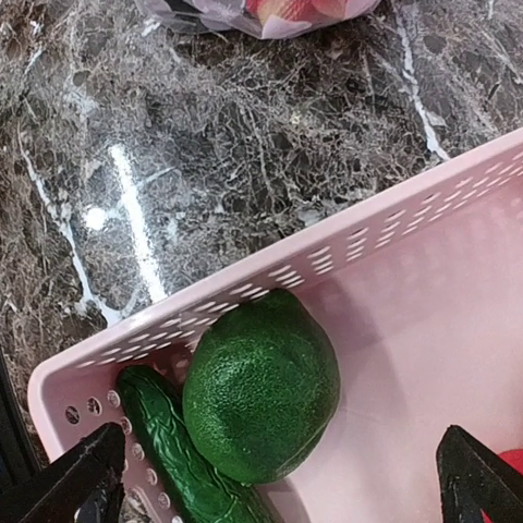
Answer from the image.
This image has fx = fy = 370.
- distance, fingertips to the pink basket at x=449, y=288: 0.132 m
